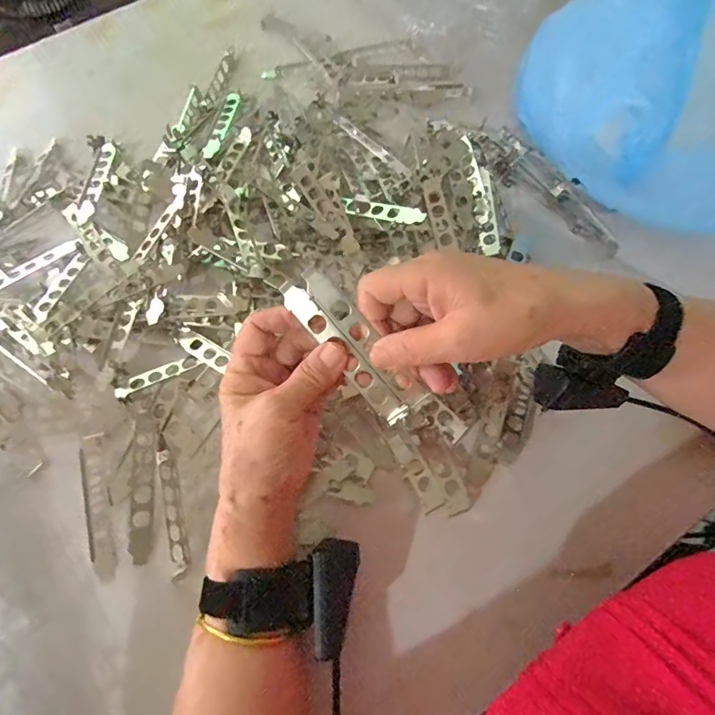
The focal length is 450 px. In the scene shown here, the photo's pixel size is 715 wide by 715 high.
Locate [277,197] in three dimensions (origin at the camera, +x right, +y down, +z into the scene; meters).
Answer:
(-0.082, -0.166, 0.466)

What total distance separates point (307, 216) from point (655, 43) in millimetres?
438

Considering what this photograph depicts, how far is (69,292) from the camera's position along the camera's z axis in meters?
0.457

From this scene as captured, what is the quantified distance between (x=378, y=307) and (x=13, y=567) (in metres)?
0.333

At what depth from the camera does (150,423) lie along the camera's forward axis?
15.63 inches

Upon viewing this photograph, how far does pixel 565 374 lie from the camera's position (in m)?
0.335

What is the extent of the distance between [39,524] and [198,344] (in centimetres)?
19.4

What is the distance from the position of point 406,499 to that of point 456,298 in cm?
18.9

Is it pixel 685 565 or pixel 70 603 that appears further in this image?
pixel 70 603

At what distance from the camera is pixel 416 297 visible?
282 mm

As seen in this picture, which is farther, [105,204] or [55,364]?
[105,204]

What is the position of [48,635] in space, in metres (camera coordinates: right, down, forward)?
(-0.217, 0.195, 0.316)

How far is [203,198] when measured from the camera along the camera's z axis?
48.0 cm

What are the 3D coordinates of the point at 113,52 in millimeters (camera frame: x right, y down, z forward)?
(-331, -414, 611)

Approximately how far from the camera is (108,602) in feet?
1.151

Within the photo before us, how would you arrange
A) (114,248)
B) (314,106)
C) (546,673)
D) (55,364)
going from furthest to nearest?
1. (314,106)
2. (114,248)
3. (55,364)
4. (546,673)

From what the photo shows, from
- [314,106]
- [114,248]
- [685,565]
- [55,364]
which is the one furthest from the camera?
[314,106]

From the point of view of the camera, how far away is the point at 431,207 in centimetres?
46.0

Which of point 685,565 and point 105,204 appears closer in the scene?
point 685,565

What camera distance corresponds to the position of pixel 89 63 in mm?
597

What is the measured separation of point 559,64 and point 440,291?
529mm

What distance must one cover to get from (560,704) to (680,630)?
0.074m

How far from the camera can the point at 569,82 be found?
61.7 centimetres
